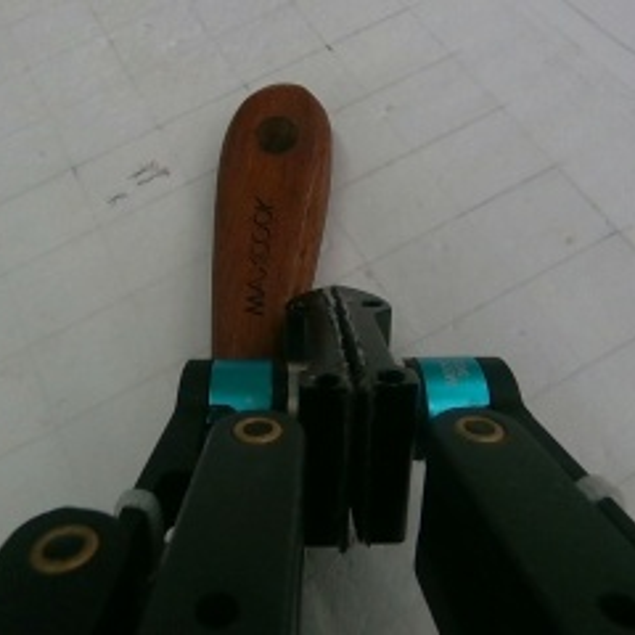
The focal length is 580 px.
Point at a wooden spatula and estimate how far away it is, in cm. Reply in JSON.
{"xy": [268, 220], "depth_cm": 9.8}
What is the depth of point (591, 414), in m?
0.103
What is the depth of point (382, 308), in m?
0.089
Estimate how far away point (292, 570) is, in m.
0.048
